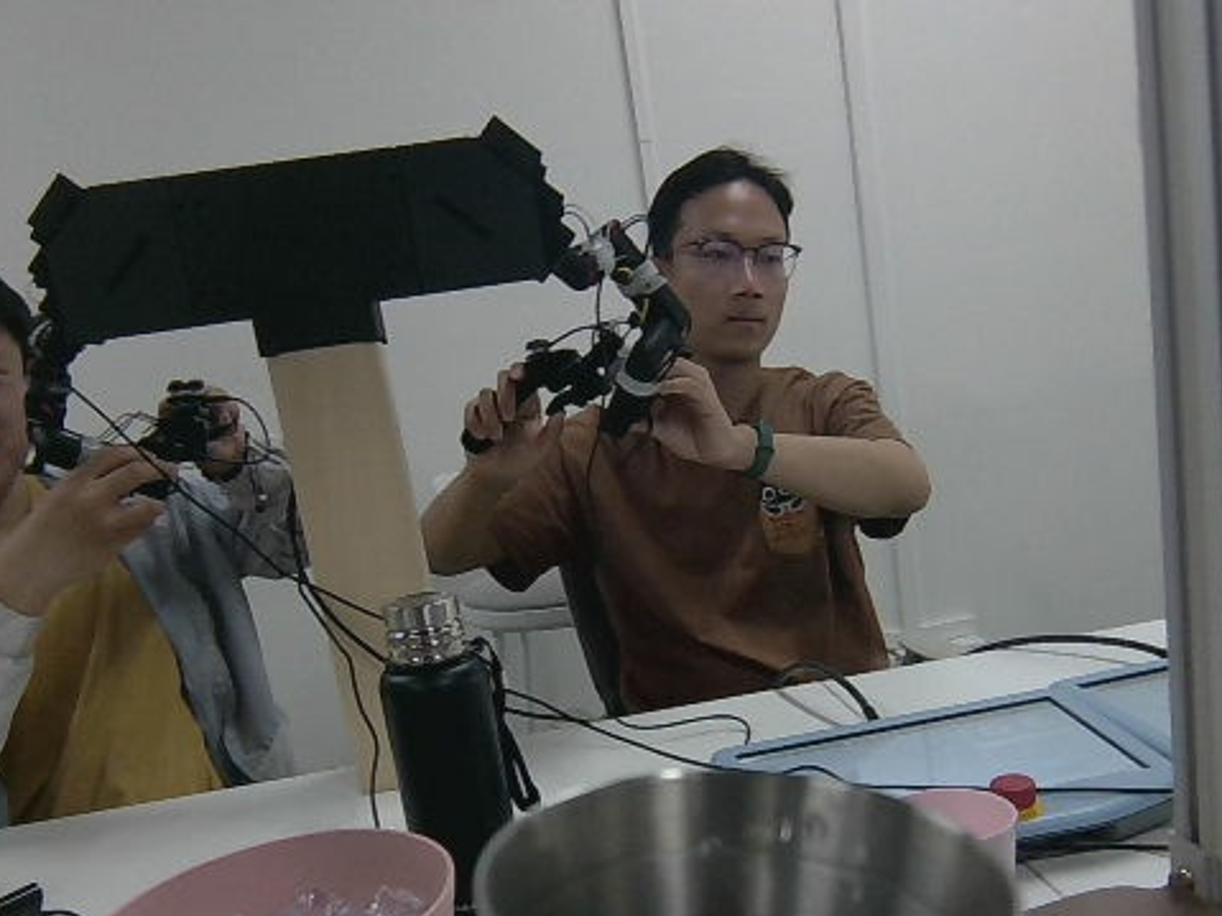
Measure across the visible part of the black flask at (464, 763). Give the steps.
True size: about 6.5 cm
Edges: (399, 775), (503, 757)
Apparent size = sqrt((503 - 399)^2 + (775 - 757)^2) = 106 px
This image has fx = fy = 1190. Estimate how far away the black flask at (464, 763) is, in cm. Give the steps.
Distance = focal length * true size / apparent size = 1190 * 6.5 / 106 = 73.0 cm
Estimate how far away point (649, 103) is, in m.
2.254
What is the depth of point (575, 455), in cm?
152.5
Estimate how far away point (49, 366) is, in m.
1.046
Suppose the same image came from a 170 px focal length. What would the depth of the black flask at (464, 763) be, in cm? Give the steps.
Distance = focal length * true size / apparent size = 170 * 6.5 / 106 = 10.4 cm
